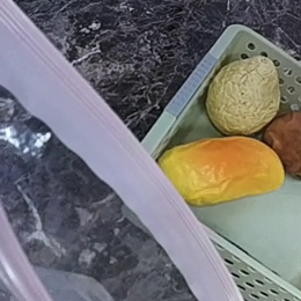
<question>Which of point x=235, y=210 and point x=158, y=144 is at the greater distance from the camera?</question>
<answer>point x=235, y=210</answer>
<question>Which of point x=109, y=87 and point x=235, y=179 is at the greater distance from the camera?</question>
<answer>point x=109, y=87</answer>
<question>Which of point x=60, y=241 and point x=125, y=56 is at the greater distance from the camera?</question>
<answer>point x=125, y=56</answer>
